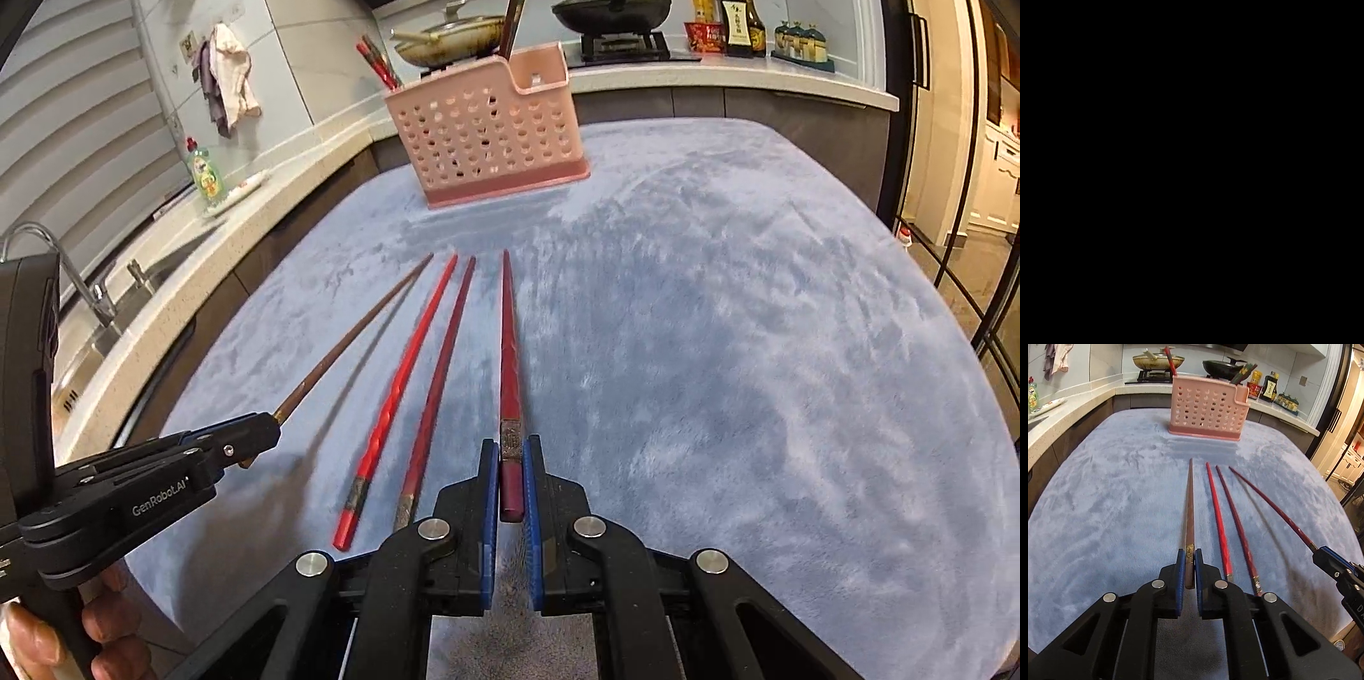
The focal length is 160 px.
Quick one: depth of the spot at (1254, 384)?
A) 86.7 centimetres B) 177.9 centimetres
A
Need depth of the brown wooden chopstick located at (1190, 509) from the camera.
A) 20.4 centimetres B) 31.5 centimetres C) 8.6 centimetres D) 13.3 centimetres
A
Of the pink perforated plastic basket located at (1208, 408) and the spot at (1059, 565), which sits deeper in the scene?
A) the spot at (1059, 565) B) the pink perforated plastic basket located at (1208, 408)
B
